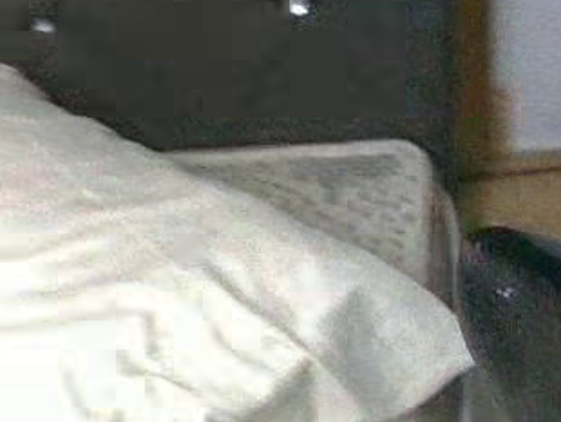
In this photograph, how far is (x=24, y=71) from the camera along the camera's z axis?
74.5cm

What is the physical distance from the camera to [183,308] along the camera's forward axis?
1.386 ft

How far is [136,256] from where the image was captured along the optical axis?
45.5 centimetres

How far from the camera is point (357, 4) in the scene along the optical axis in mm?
659

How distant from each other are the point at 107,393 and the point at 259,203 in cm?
15.9

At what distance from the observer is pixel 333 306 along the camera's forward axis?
42.7cm

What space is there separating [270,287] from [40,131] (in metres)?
0.261

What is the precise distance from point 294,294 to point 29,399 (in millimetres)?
161

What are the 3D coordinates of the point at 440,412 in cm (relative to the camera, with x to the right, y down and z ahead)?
(10.4, 13.3, 50.6)

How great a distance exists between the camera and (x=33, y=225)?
0.489 meters

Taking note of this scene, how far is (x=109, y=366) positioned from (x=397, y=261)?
28.1 cm

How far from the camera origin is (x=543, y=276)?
0.290 feet

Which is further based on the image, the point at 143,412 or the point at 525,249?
the point at 143,412

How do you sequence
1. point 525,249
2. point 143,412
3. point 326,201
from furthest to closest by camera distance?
point 326,201 > point 143,412 > point 525,249

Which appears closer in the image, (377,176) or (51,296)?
(51,296)

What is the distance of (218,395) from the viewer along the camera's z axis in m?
0.387

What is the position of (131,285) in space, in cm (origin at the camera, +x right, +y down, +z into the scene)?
(-9.0, 4.5, 43.9)

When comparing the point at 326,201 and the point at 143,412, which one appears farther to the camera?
the point at 326,201

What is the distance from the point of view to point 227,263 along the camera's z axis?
0.440 m

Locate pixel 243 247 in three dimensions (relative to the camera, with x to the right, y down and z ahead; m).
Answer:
(-0.023, 0.022, 0.448)

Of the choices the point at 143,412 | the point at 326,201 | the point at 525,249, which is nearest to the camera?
the point at 525,249

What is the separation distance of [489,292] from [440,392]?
434mm

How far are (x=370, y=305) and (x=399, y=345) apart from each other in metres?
0.030
